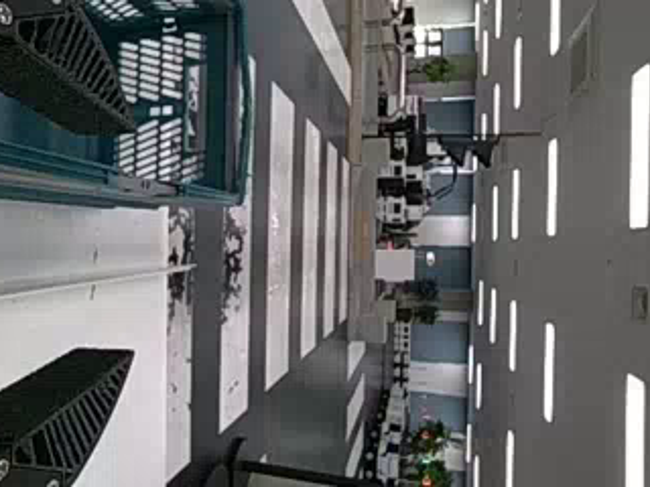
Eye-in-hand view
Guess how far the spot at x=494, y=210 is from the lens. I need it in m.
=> approximately 10.490m
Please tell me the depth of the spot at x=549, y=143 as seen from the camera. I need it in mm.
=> approximately 6157mm
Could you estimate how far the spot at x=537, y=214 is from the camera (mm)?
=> approximately 6759mm
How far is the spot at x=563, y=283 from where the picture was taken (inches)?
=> approximately 214.5in
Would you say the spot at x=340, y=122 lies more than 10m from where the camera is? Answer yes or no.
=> no
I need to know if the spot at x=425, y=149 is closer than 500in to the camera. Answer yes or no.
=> yes
